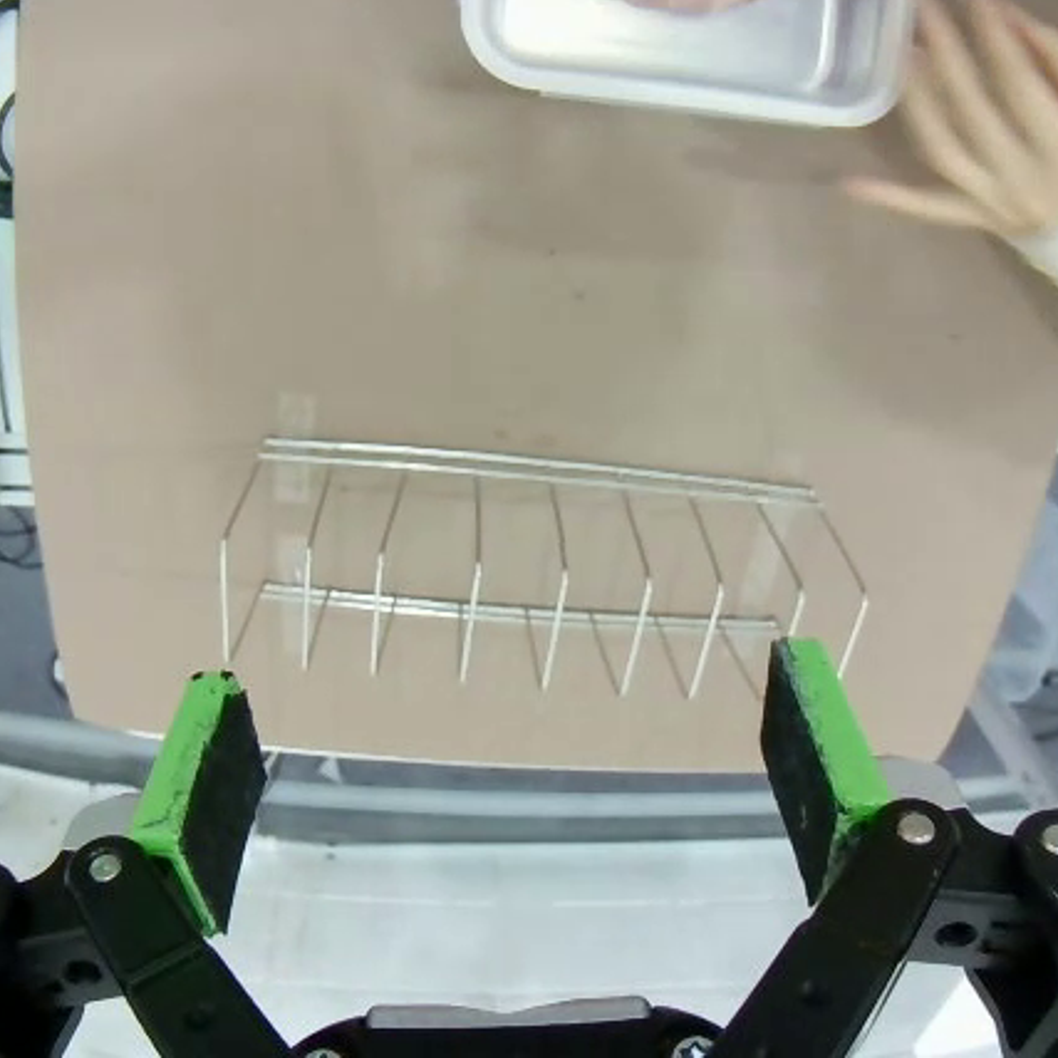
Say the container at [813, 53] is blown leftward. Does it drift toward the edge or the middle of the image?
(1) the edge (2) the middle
2
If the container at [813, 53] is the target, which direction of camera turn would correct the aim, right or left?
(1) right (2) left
1
